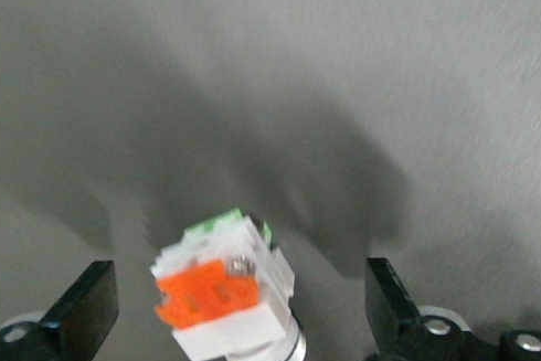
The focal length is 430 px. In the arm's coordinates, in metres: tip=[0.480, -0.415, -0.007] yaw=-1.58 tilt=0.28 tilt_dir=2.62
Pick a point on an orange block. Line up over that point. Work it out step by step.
Orange block: pixel (226, 299)
Where the gripper would land: (242, 287)
Gap right in the picture: about 0.002 m
Gap up in the picture: about 0.021 m (measured in the arm's xy plane; from this camera angle, the point appears below the landing spot)
Picture right, in the arm's axes = (cos(yaw), sin(yaw)) = (cos(-1.58), sin(-1.58)) = (-0.009, -1.000)
Picture up, in the arm's axes = (-sin(yaw), cos(yaw)) = (1.000, -0.009)
Move = gap right * picture right + gap up * picture up = 0.002 * (-0.009, -1.000) + 0.021 * (1.000, -0.009) = (0.021, -0.002) m
Goal = tip + move = (0.480, -0.415) + (0.021, -0.002) = (0.501, -0.417) m
Distance to move = sqrt(0.021^2 + (-0.002)^2) = 0.021 m
Lined up already (within 0.02 m)? 0.021 >= 0.02, so no
